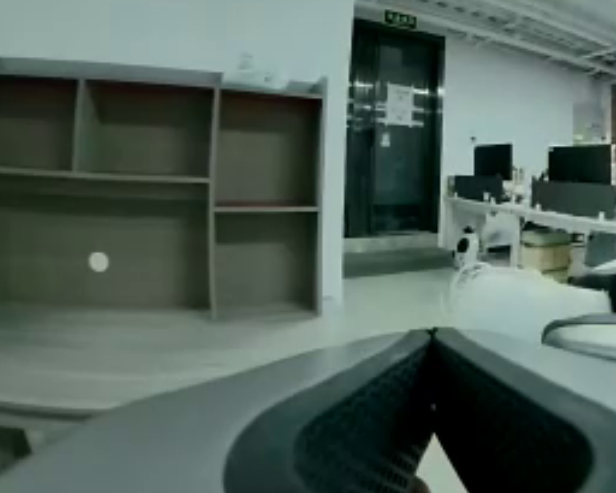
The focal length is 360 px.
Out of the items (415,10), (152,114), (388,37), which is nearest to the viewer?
(152,114)

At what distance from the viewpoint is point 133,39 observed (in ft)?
2.768

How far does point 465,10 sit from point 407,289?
2971 mm

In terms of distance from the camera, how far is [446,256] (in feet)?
12.645

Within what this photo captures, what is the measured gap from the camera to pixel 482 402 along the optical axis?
3.26 inches

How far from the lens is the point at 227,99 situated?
914 millimetres

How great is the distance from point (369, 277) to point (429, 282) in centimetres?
58.3

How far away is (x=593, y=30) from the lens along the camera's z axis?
2.581 m

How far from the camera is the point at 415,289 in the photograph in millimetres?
3185

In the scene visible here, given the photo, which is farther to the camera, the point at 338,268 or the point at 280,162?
the point at 338,268

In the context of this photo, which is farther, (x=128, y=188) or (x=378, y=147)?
(x=378, y=147)

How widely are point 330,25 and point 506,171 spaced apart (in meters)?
2.689

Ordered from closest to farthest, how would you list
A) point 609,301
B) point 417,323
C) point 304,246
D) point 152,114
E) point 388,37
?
point 609,301
point 152,114
point 304,246
point 417,323
point 388,37

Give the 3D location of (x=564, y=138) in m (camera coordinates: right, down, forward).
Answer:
(3.291, -1.304, 3.781)

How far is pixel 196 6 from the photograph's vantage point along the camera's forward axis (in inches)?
33.23

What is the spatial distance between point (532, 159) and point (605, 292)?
15.216 feet

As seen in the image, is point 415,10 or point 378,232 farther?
point 378,232

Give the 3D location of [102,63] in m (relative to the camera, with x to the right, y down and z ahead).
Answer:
(-0.546, -0.421, 0.840)

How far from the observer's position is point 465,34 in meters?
3.402

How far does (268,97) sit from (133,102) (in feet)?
1.147

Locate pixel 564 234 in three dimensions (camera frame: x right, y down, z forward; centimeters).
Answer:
(216.0, -0.6, 263.6)

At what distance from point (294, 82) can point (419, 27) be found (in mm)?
3378

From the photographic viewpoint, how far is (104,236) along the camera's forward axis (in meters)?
0.954
